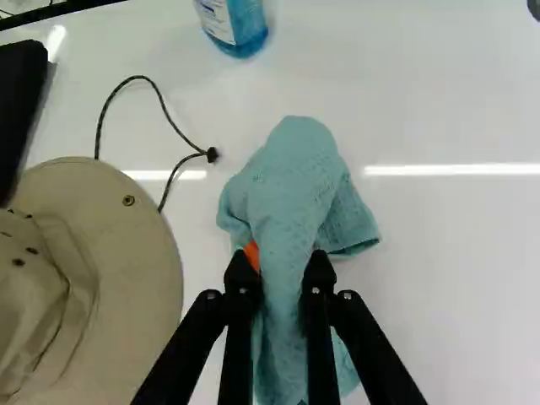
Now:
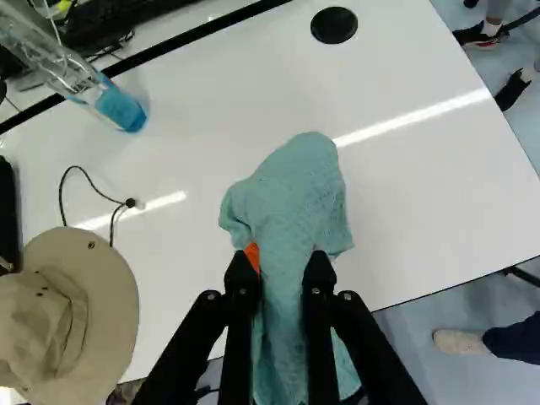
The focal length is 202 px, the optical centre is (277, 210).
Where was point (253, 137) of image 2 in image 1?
[437, 111]
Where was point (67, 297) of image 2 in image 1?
[65, 279]
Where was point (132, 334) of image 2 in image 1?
hidden
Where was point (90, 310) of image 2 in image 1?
[96, 310]
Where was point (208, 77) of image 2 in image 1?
[374, 12]
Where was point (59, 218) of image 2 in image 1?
[92, 146]
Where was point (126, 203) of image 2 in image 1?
[206, 153]
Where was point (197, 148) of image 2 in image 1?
[337, 103]
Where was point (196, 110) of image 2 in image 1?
[346, 49]
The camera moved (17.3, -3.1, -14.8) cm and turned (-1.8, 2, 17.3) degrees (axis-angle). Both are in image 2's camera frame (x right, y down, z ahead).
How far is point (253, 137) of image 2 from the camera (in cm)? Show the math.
Match in image 1: (437, 111)
Lens distortion: small
Without the rotation = (437, 111) rotated by (1.8, -2, -17.3) degrees = (392, 63)
Parallax in x = 392 - 253 = 139 px
Pixels from centre = 392 - 277 = 115 px
Depth = (focal length · move right - pixels from centre · move ahead) / parallax = (202 · 17.3 - 115 · (-14.8)) / 139 = (3494.6 - (-1702)) / 139 = 5196.6 / 139 = 37.4 cm
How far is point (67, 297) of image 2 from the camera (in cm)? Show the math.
Match in image 1: (65, 279)
Lens distortion: too large to triangulate
Depth ≈ 32.3 cm
